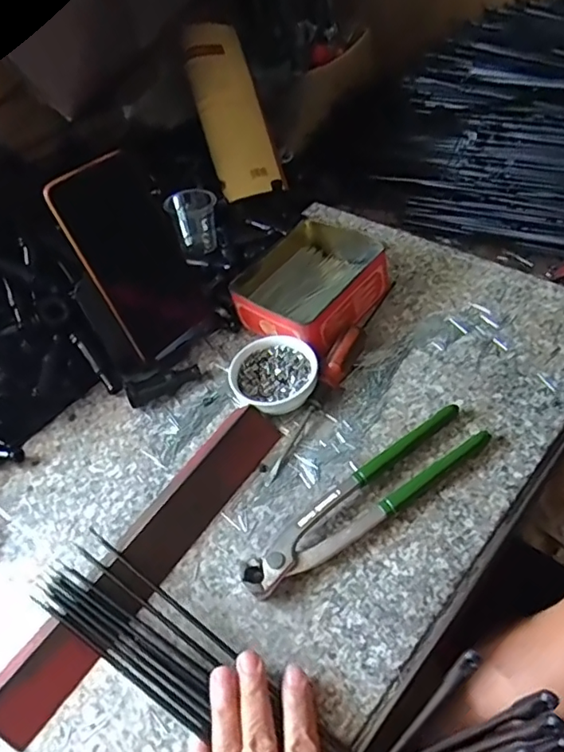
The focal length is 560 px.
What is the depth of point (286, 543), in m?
0.379
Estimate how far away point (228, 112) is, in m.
0.626
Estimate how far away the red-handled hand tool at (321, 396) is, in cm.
44.2
